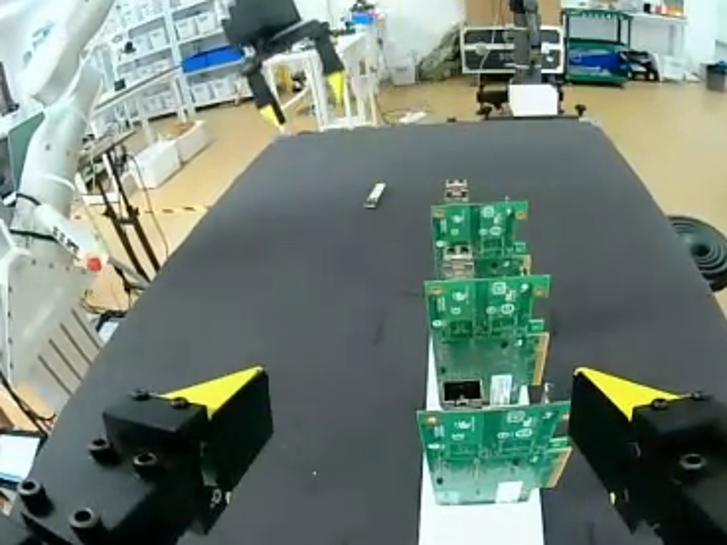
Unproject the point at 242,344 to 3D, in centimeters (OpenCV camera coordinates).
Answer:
(-12.6, 7.5, 41.5)

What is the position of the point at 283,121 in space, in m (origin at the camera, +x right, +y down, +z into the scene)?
(-0.116, -0.204, 0.544)

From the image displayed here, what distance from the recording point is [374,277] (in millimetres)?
458

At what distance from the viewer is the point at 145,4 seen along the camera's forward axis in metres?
3.786

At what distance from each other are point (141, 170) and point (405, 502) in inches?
131.34

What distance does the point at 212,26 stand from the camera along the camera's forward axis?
3957mm

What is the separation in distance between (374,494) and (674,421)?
0.248 meters

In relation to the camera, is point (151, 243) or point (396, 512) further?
point (151, 243)

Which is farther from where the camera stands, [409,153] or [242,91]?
[242,91]

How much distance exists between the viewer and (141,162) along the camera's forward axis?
9.504 feet

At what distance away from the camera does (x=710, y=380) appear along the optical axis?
9.85 inches

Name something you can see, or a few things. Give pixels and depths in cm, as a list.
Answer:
- stand [481,528]: 22.3 cm

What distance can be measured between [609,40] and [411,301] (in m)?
4.307

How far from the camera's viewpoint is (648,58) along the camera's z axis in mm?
3045

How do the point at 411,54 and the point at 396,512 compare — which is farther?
the point at 411,54

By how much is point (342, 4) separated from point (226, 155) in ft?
6.581

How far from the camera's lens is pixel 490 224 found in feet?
0.879

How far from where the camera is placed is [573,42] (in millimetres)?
3178
